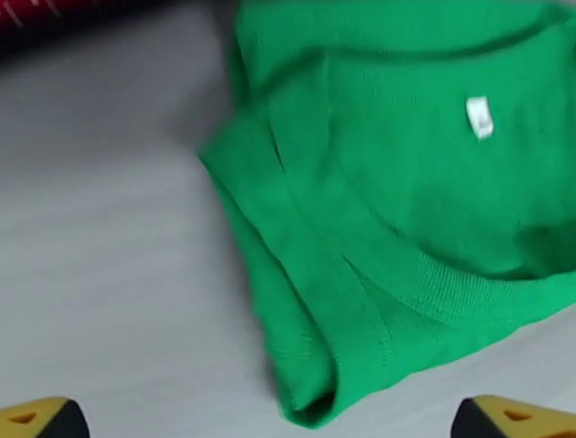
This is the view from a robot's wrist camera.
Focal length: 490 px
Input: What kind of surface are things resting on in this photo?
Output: A plain light grey surface
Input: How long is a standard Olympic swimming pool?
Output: A standard Olympic swimming pool is 50 metres long.
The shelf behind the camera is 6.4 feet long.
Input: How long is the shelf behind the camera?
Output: 6.4 feet
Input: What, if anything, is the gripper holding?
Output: The gripper isn't holding anything.
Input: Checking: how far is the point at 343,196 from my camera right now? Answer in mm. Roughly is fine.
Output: 203 millimeters
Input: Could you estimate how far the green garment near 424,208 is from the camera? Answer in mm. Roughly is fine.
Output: 227 millimeters
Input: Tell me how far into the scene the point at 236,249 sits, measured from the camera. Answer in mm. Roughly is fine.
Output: 212 millimeters
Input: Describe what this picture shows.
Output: A crumpled green garment with a ribbed neckline and a small white tag lies on a light grey surface, with a dark red and black item at the top left and two yellow and black gripper tips at the bottom.
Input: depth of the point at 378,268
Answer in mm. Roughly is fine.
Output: 199 millimeters
